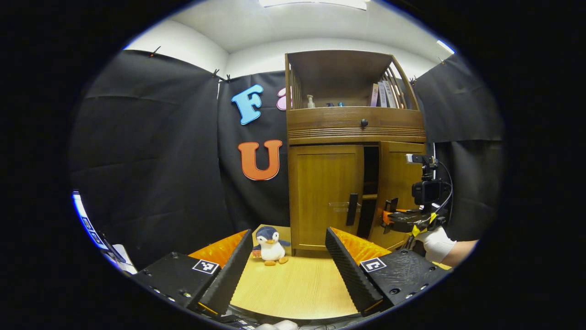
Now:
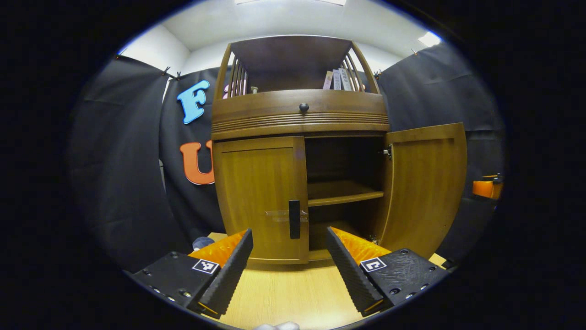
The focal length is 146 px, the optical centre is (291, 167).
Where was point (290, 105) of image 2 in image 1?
[352, 120]
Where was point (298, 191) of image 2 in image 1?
[356, 188]
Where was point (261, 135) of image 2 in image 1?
[330, 143]
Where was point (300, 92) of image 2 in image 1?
[359, 108]
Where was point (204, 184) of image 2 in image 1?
[261, 180]
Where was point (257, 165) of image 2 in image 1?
[327, 166]
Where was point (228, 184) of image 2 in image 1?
[300, 181]
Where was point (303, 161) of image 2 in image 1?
[362, 164]
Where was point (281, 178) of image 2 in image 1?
[345, 177]
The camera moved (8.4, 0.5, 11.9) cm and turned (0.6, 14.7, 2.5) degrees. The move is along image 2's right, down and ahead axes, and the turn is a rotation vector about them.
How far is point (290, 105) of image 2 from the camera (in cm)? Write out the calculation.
Same point in image 1: (352, 120)
Lens distortion: too large to triangulate
Depth by eye ≈ 36.3 cm
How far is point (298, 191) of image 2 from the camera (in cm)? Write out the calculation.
Same point in image 1: (356, 188)
Lens distortion: too large to triangulate
Depth by eye ≈ 38.4 cm
